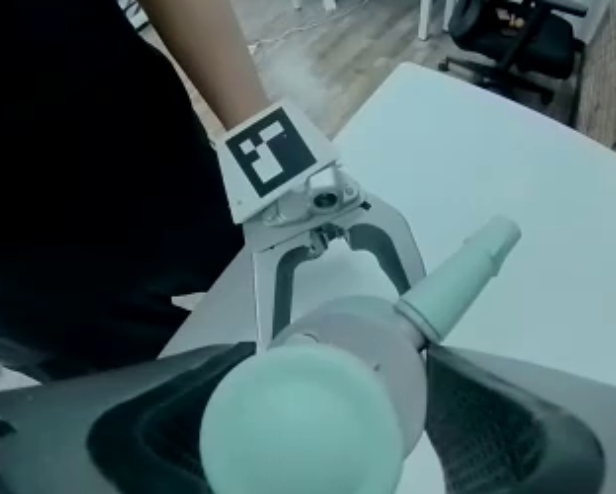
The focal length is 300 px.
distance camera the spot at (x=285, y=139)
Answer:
20.9 centimeters
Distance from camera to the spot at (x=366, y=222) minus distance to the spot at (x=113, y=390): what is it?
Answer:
17.2 centimeters
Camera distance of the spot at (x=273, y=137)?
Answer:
20.9 centimeters
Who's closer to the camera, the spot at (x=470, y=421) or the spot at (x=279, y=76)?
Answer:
the spot at (x=470, y=421)
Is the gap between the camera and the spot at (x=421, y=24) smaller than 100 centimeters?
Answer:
no
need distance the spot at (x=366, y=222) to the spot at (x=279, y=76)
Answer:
178.8 centimeters
